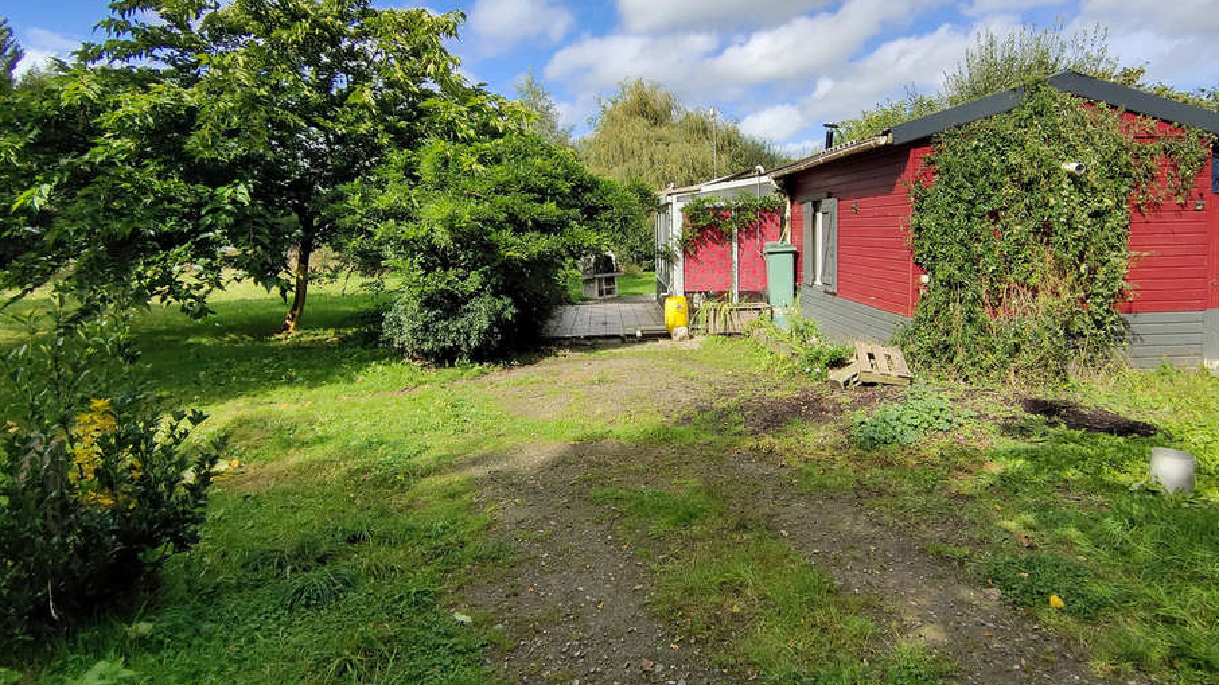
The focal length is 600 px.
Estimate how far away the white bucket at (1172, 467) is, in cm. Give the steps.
Opposite edges: (1172, 448), (1172, 493)
Actual span ~ 30.3 cm
Span in the image = 493 - 448 = 45 px
Distance from the camera = focal length * actual span / span in the image = 600 * 30.3 / 45 = 404.0 cm
